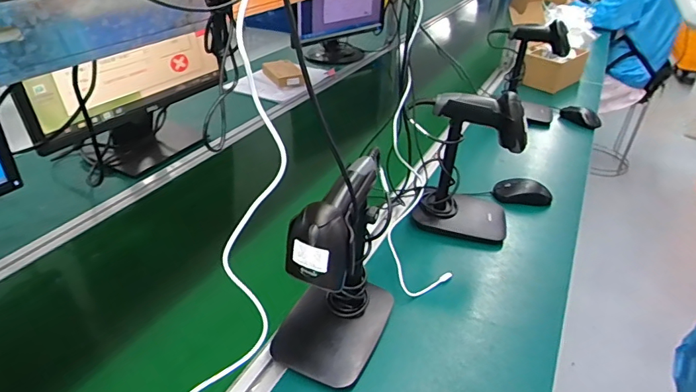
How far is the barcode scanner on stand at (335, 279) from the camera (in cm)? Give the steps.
Endpoints: (373, 149), (335, 388)
True size ≈ 29.2 cm
Apparent size = sqrt((373 - 335)^2 + (388 - 149)^2) = 242 px
Focal length ≈ 450 px
Distance = focal length * true size / apparent size = 450 * 29.2 / 242 = 54.3 cm
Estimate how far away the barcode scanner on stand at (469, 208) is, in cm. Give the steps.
Endpoints: (507, 91), (477, 241)
True size ≈ 25.7 cm
Apparent size = sqrt((507 - 477)^2 + (241 - 91)^2) = 153 px
Distance = focal length * true size / apparent size = 450 * 25.7 / 153 = 75.6 cm
